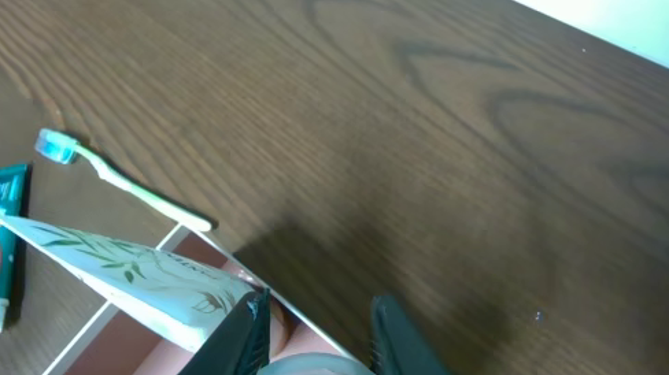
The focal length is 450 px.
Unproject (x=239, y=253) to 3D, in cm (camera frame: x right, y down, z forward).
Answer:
(-7.4, 5.1, 34.3)

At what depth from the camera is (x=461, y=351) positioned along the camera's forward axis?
304mm

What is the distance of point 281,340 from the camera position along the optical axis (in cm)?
30.8

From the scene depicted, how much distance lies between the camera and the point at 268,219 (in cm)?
35.2

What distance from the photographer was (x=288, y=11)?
428 mm

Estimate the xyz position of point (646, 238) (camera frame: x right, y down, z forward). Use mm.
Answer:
(217, 35, 319)

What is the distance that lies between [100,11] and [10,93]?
0.410ft

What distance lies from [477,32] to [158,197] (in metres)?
0.313

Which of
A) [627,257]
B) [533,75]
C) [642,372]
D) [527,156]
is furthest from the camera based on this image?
[533,75]

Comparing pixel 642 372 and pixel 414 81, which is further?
pixel 414 81

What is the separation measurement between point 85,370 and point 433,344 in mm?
219

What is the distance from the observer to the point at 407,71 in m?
0.389

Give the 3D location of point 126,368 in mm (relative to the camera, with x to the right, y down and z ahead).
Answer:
(-142, 124, 301)

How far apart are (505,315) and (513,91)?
18.1 centimetres

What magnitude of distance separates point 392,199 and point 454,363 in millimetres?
122

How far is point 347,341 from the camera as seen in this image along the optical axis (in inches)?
12.33

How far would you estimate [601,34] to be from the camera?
1.233ft

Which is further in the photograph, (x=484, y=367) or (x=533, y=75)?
(x=533, y=75)

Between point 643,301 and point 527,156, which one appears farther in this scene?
point 527,156

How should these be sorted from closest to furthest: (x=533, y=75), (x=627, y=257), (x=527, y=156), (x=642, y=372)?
(x=642, y=372), (x=627, y=257), (x=527, y=156), (x=533, y=75)

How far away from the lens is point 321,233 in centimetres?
34.3

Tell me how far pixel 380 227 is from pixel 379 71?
0.468 feet

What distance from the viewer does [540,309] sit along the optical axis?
309 millimetres
